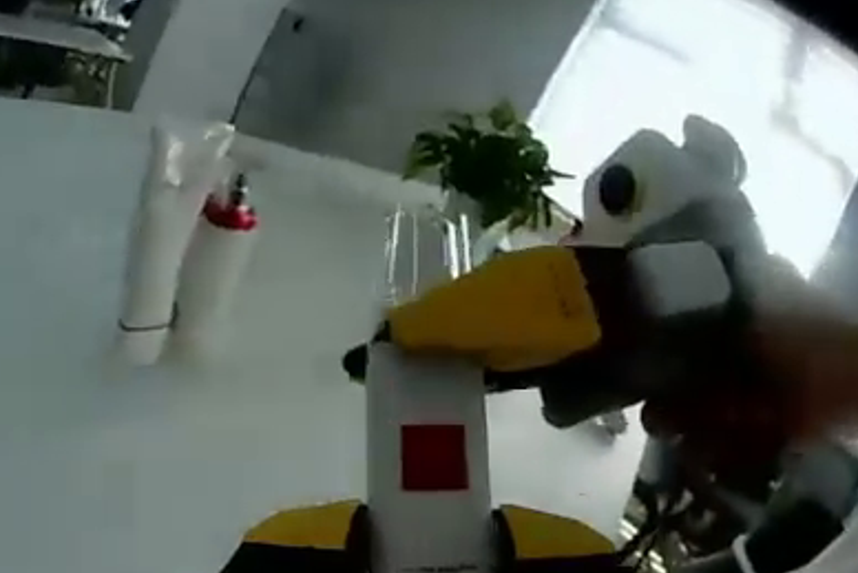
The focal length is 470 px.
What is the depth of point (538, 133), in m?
2.40
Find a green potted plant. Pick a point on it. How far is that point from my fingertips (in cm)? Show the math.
Where the fingertips would meet: at (427, 475), depth ≈ 12.4 cm
Green potted plant: at (487, 158), depth ≈ 105.7 cm
Forward = object depth − fingertip depth = 105.7 − 12.4 = 93.3 cm
Right of the fingertips ≈ 12.2 cm
Down from the fingertips ≈ -37.1 cm
Straight-line distance = √(forward² + right² + down²) = √(93.3² + 12.2² + (-37.1)²) = 101.1 cm
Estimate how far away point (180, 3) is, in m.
1.84
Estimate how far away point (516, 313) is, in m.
0.10
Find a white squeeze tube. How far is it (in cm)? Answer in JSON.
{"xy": [182, 171], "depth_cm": 25.5}
